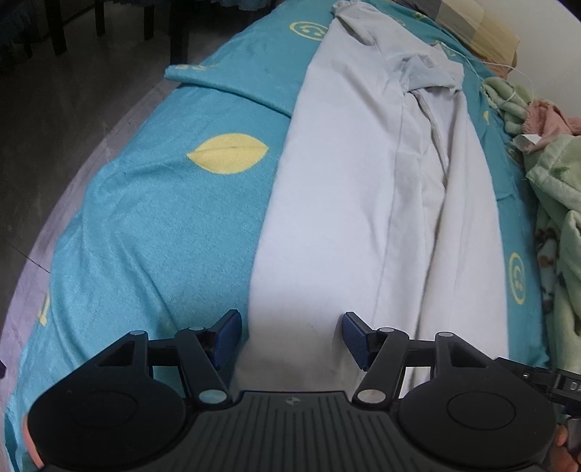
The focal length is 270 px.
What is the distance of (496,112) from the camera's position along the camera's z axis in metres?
0.522

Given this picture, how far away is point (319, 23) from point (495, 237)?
43.3 centimetres

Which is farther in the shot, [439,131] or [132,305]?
[439,131]

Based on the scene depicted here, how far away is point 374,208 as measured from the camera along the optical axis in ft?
0.672

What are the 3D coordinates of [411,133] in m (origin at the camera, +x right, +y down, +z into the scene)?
(0.128, -0.128, 0.252)

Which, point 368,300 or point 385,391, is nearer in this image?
point 385,391

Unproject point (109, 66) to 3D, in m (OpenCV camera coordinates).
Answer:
(-0.682, -0.694, 0.649)

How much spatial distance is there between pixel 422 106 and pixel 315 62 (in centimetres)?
15.6

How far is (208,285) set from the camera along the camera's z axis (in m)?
0.165

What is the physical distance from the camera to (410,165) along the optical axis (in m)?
0.227

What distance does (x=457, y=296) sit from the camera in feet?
0.687

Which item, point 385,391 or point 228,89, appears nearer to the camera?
point 385,391

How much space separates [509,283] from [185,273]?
1.199ft

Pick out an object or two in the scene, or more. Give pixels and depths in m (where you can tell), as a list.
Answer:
- pillow [476, 25]
- pink cloth [545, 116]
- green fleece blanket [555, 203]
- teal bedsheet [152, 225]: 0.169 m
- white garment [363, 203]: 0.204 m

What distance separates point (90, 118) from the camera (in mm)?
582

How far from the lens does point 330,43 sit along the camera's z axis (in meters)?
0.287

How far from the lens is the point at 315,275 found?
0.177 m

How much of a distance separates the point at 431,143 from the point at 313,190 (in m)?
0.192
